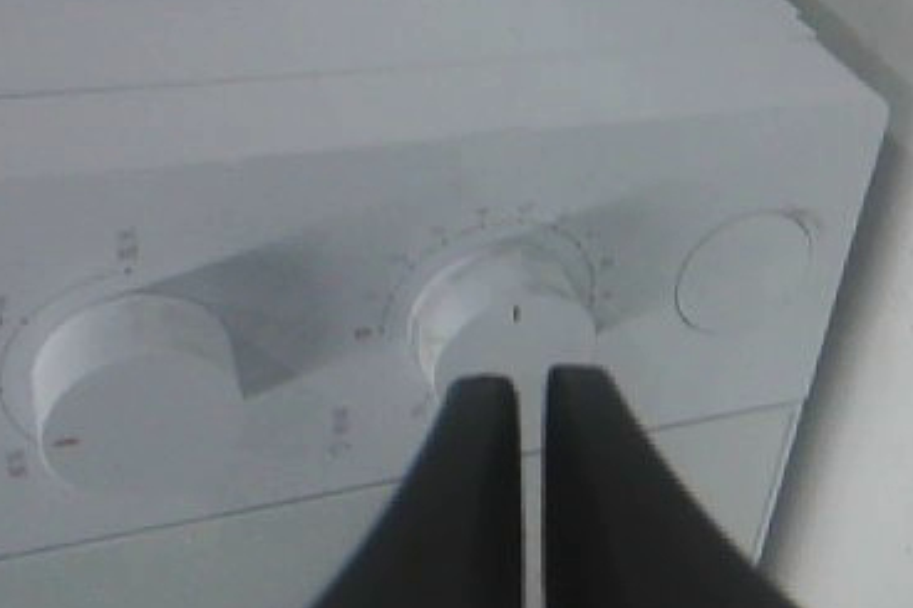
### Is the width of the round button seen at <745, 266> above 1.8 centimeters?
yes

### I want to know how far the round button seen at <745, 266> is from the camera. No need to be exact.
The depth is 28 centimeters.

